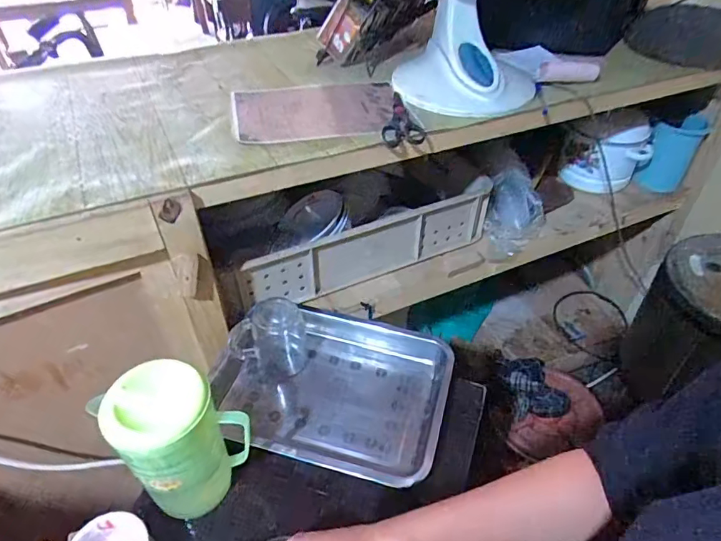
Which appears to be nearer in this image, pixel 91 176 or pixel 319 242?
pixel 91 176

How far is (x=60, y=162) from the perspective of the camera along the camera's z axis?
71.2 centimetres

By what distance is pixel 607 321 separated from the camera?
160.1 cm

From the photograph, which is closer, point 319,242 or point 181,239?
point 181,239

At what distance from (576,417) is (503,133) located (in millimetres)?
746

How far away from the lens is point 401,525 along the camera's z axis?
0.389m

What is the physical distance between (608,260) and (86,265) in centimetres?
155.9

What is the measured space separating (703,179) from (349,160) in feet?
3.806

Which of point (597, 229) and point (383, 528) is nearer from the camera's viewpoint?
point (383, 528)

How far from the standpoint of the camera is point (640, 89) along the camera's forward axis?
100.4 cm

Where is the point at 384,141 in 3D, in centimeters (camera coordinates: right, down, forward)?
(3.8, -20.5, 76.8)

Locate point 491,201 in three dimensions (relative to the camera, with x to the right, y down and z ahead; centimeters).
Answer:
(29.0, -15.2, 107.4)

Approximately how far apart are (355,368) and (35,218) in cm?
49.4

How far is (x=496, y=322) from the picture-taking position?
5.329ft

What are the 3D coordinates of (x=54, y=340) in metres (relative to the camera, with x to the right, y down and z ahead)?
(-0.459, 0.105, 0.730)

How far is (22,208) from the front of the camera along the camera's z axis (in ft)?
2.044

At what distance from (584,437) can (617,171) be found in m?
0.680

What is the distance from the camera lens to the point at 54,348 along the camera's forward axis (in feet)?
2.409

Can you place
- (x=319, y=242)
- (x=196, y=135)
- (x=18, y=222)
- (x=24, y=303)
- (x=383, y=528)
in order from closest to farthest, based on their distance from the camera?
(x=383, y=528), (x=18, y=222), (x=24, y=303), (x=196, y=135), (x=319, y=242)

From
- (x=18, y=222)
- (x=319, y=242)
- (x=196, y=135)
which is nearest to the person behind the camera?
(x=18, y=222)

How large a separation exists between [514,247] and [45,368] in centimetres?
91.5

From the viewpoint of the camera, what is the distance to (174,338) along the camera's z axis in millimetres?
804

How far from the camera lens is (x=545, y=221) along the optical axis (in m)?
1.150
